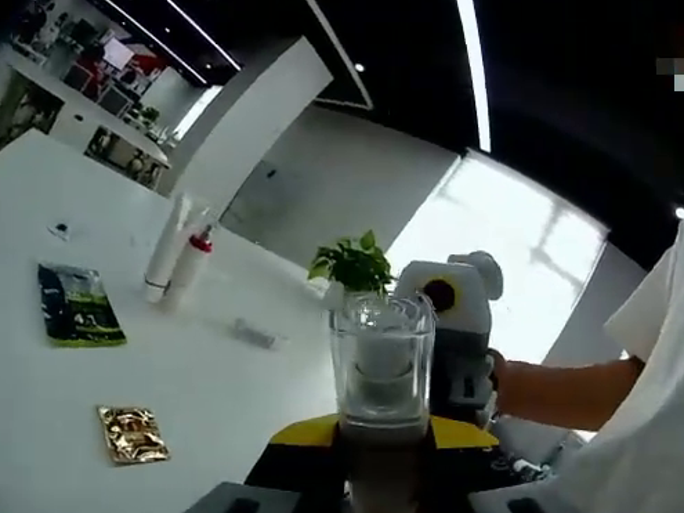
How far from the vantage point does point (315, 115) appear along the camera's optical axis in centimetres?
371.8

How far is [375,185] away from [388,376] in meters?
3.107

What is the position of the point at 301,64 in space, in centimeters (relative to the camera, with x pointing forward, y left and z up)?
(255.2, 48.0, 200.1)

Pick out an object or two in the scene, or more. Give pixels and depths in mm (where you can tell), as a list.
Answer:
- small green plant [355,263]: 1226 mm
- bottle [380,390]: 81 mm
- red cap [202,242]: 428 mm
- white table [49,404]
- gold foil sachet [131,434]
- dark green packet [79,304]

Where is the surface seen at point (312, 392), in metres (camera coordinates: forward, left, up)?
(0.502, 0.059, -0.249)

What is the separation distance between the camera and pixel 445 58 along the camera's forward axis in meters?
2.082

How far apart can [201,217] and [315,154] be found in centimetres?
329.0

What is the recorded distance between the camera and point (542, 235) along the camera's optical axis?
2.263 metres

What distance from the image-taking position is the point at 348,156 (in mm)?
3297

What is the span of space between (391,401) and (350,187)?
3188 mm

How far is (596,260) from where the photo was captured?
6.424 ft

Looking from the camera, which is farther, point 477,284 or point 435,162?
point 435,162

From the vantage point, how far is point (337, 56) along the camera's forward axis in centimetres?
271.4

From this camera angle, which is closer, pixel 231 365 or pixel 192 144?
pixel 231 365

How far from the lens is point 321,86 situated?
113.63 inches

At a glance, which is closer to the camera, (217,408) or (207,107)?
(217,408)

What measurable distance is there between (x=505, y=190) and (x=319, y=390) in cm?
277.0

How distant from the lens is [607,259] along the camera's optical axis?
6.233 feet
